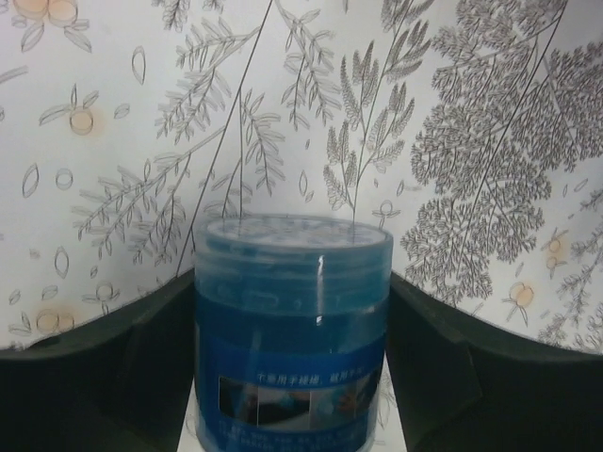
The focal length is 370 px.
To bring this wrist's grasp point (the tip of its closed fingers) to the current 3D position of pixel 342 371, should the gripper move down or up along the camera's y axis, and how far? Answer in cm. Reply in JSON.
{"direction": "down", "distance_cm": 2.1}

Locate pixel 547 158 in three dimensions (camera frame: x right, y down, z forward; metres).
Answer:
(0.124, -0.035, 0.178)

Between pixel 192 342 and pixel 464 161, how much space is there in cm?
14.0

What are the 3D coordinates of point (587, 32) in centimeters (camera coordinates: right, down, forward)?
(13.7, -9.2, 17.1)

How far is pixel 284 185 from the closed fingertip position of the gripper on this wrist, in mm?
36

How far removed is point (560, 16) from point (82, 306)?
24.2 centimetres

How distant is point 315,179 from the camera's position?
156 millimetres

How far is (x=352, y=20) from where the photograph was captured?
148mm

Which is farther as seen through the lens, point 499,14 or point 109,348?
point 499,14

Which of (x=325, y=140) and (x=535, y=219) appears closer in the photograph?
(x=325, y=140)

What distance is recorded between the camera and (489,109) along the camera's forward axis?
0.549 feet

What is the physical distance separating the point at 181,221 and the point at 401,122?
0.334 ft

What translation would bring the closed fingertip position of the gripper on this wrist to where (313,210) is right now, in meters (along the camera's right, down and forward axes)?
(0.010, -0.026, 0.009)

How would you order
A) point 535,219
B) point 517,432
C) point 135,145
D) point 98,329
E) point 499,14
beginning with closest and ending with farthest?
point 517,432 → point 98,329 → point 135,145 → point 499,14 → point 535,219

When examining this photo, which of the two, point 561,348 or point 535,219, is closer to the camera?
point 561,348

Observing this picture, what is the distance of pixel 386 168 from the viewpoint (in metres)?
0.162

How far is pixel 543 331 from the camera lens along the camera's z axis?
196 mm

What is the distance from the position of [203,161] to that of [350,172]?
0.061 metres

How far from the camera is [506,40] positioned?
0.163 meters

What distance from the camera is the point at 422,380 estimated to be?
0.327ft

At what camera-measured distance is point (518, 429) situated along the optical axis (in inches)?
2.39

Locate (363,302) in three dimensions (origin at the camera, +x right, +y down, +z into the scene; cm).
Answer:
(2.0, 2.1, 10.6)

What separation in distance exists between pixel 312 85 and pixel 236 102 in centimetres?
3.2

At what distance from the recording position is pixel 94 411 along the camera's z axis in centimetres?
6.8

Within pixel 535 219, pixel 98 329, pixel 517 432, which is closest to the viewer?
pixel 517 432

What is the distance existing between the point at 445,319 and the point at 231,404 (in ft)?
0.202

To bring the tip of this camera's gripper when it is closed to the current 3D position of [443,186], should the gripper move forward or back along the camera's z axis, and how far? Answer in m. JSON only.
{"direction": "forward", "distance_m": 0.020}
